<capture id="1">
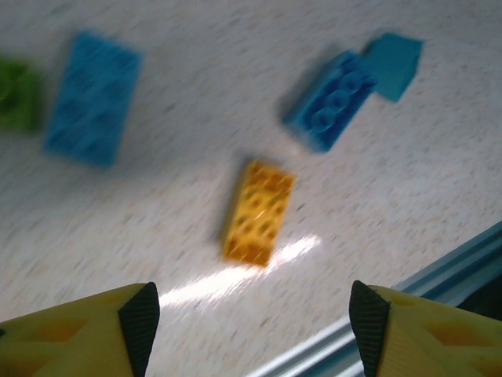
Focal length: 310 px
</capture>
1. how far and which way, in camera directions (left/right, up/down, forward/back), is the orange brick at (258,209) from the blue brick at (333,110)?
left 1.9 inches / down 2.5 inches / back 0.4 inches
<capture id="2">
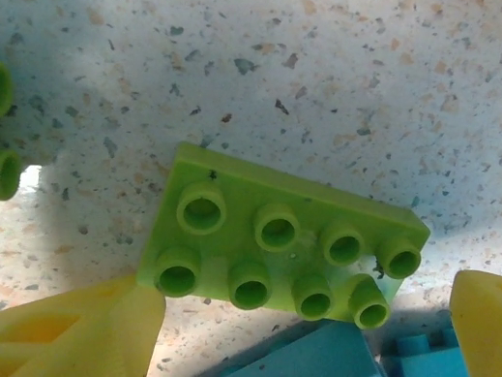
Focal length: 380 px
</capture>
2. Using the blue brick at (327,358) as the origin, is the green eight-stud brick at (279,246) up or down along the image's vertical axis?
up
